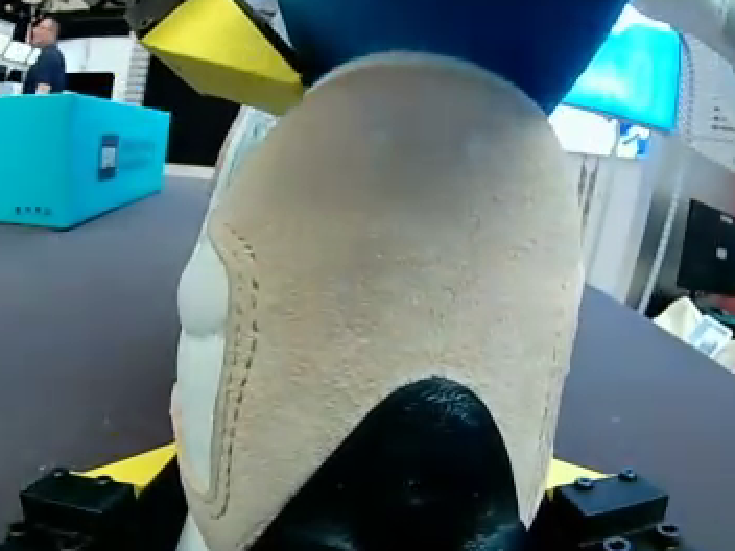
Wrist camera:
Prompt: Can you tell how far the point at x=420, y=341 is from the camera?
Response: 2.6in.

Prompt: What is the range offset of the point at x=7, y=422 behind the point at x=262, y=188?
Response: by 1.8in

Prompt: Quick one: depth of the point at x=214, y=430?
Response: It's roughly 2.6in from the lens.

Prompt: Which is closer: the point at x=128, y=153, the point at x=76, y=447?
Response: The point at x=76, y=447 is the nearer one.

Prompt: Guess how far the point at x=456, y=355 is from the lens.
Response: It's roughly 2.6in from the lens.

Prompt: Compute the norm of the vector from the point at x=7, y=422 to the point at x=214, y=430.
Response: Around 4.9in, point to point.

Prompt: Distance of the point at x=420, y=341 relative to the point at x=262, y=188?
Response: The distance is about 1.4in.

